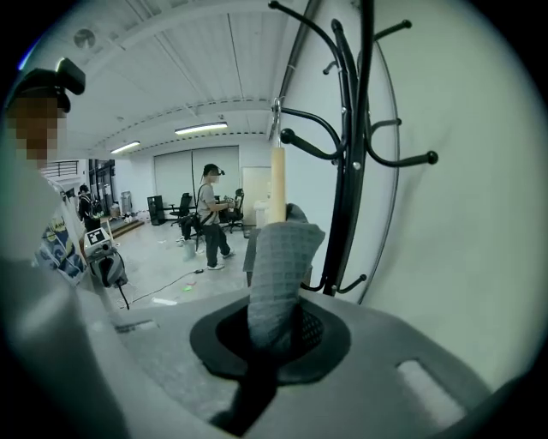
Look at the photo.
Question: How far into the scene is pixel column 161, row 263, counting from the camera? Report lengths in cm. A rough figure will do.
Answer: 180

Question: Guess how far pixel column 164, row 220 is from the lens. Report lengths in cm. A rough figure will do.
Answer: 375

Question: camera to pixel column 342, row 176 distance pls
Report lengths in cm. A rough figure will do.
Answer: 22

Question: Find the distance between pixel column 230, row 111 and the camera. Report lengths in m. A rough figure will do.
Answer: 2.00

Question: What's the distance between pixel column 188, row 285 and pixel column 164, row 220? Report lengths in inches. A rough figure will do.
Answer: 143

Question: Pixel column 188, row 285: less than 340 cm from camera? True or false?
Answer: true

